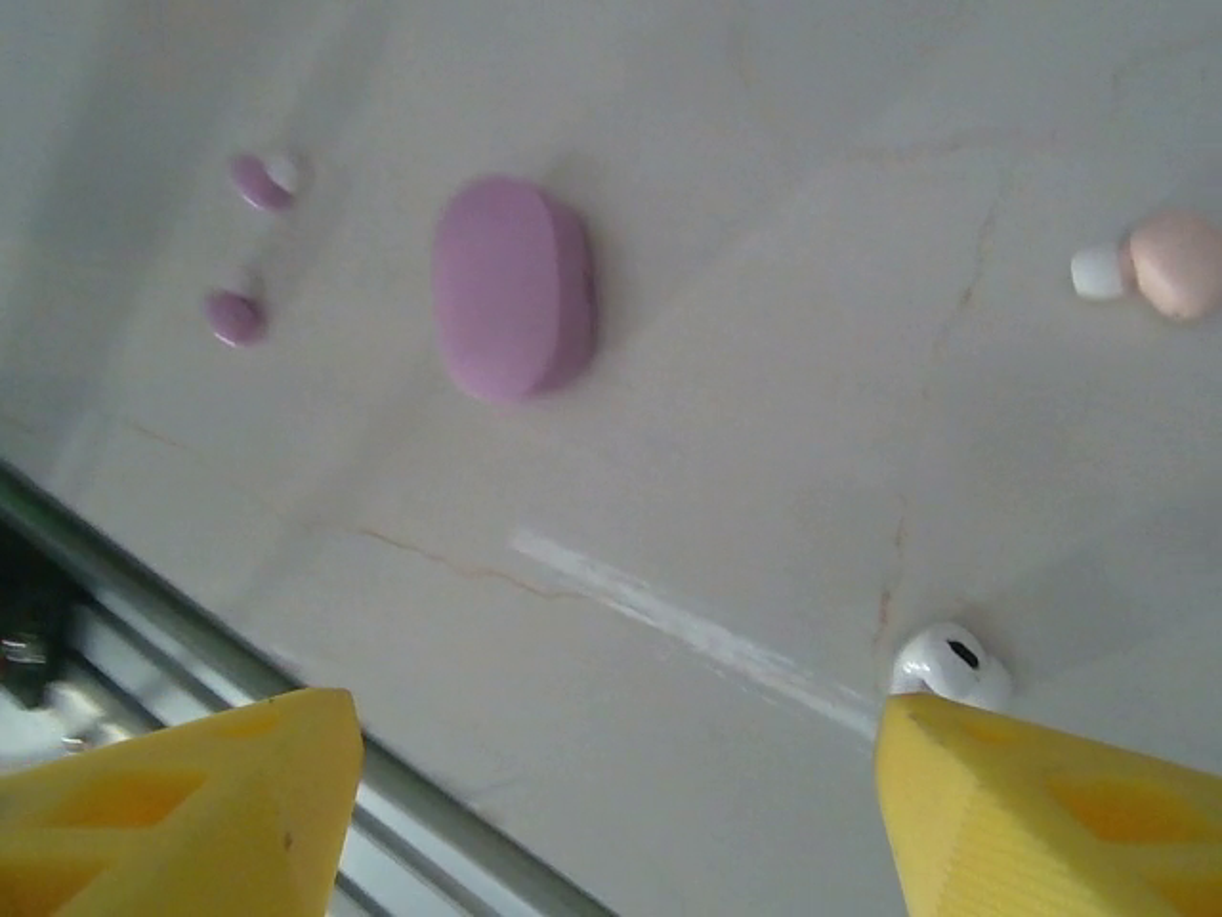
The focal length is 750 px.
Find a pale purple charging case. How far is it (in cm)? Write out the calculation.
Location: (510, 249)
Endpoints: (504, 179), (522, 398)
Size in the image = √((522 − 504)² + (398 − 179)²) = 220 px
Physical size ≈ 5.7 cm
Depth = focal length × physical size ÷ size in the image = 750 × 5.7 ÷ 220 = 19.4 cm
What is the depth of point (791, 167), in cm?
18.3
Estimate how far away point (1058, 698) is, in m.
0.164
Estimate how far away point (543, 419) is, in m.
0.220
